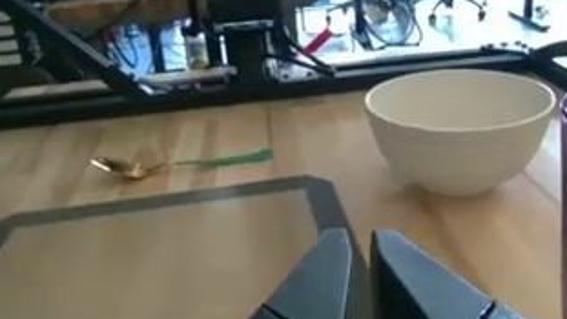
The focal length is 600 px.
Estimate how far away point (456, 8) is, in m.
4.63
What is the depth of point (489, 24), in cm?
425.4
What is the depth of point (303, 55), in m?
0.77
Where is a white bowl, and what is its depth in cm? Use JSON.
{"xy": [460, 110], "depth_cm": 57.0}
